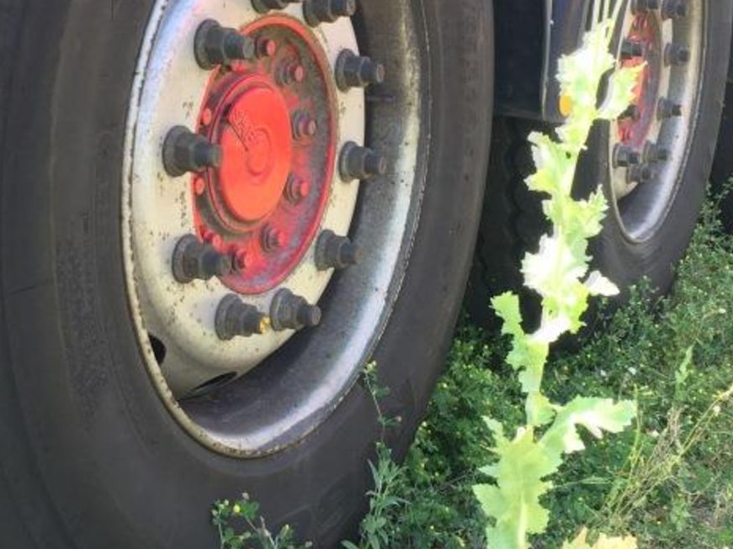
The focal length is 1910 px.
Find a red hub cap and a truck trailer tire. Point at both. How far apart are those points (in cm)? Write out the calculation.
Red hub cap: at (267, 155), depth ≈ 213.4 cm
Truck trailer tire: at (667, 78), depth ≈ 323.4 cm
Offset across the image ≈ 66.6 cm
Depth offset = 323.4 − 213.4 = 110.0 cm
Total distance = √(offset across the image² + depth offset²) = √(66.6² + 110.0²) = 128.6 cm
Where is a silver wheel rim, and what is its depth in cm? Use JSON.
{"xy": [341, 120], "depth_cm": 223.3}
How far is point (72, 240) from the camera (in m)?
1.864
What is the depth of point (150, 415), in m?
1.975
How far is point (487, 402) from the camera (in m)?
2.569
